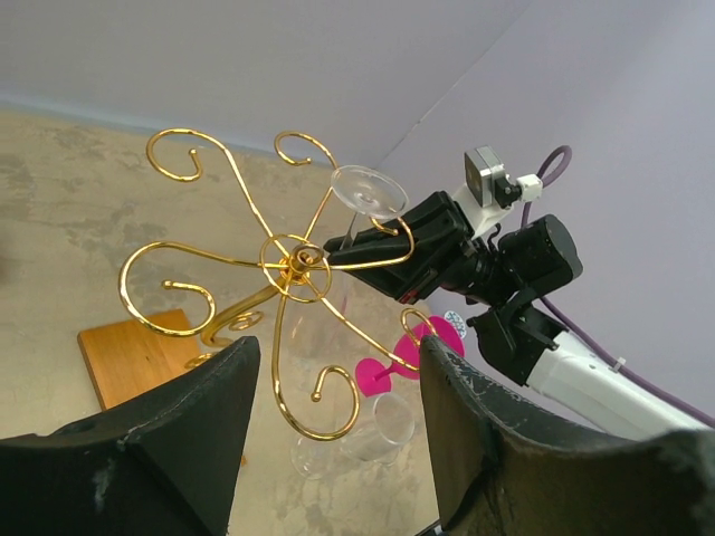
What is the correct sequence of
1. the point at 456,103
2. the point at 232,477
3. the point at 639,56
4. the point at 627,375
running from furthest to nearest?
the point at 456,103
the point at 639,56
the point at 627,375
the point at 232,477

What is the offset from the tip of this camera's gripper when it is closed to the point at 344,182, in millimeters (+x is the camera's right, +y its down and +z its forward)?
(-7, -98, 210)

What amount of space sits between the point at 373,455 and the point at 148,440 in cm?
46.5

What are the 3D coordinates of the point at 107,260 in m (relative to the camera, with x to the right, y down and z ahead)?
(-0.330, -0.014, 0.557)

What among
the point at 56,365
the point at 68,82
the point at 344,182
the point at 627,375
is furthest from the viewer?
the point at 68,82

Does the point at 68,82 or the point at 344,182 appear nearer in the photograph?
the point at 344,182

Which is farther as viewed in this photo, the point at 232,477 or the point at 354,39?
the point at 354,39

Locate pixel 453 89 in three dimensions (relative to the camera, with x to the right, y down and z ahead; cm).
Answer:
(19.2, -38.9, 92.4)

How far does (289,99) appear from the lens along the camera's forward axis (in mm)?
793

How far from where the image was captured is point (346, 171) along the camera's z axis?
0.37 metres

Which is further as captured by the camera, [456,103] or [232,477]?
[456,103]

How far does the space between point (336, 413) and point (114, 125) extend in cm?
56.3

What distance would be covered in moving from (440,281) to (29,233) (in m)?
0.49

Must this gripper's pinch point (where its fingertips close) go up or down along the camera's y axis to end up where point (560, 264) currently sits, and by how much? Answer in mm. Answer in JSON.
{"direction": "up", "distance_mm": 32}

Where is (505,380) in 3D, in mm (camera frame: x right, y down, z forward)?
(279, 212, 848)

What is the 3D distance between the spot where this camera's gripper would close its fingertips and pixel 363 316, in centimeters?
64.4

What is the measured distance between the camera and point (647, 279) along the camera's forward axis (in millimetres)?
683

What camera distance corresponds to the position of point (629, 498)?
0.138ft

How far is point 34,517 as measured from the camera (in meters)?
0.05

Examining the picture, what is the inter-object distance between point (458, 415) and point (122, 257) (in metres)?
0.59

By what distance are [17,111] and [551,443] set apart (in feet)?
2.50

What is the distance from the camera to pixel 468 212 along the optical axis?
0.40 metres

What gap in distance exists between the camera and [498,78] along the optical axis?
84.7 centimetres

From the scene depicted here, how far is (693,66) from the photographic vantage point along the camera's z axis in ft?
2.08

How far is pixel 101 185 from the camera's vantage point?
1.985 ft

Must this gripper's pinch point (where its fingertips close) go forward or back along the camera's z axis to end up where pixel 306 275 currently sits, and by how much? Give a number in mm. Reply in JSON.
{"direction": "forward", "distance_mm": 173}

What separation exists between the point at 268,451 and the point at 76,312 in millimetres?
288
